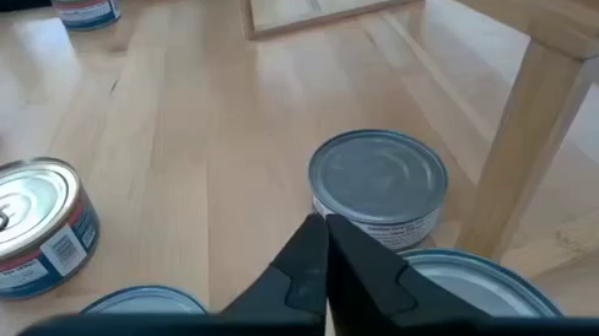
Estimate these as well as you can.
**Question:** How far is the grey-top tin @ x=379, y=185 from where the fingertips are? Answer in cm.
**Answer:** ~15.2 cm.

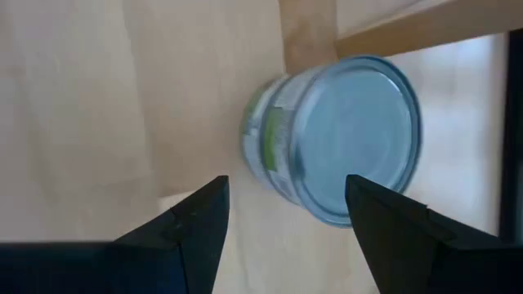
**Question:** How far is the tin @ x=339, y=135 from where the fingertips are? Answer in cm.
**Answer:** ~4.9 cm.

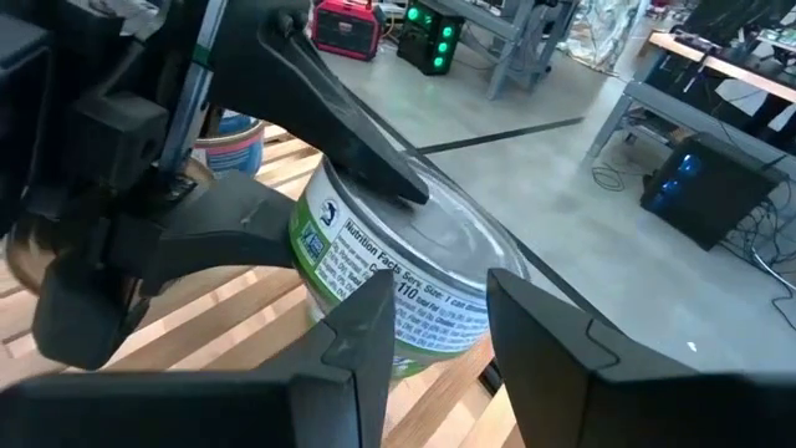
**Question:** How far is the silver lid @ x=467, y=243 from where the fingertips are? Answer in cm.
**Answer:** ~3.1 cm.

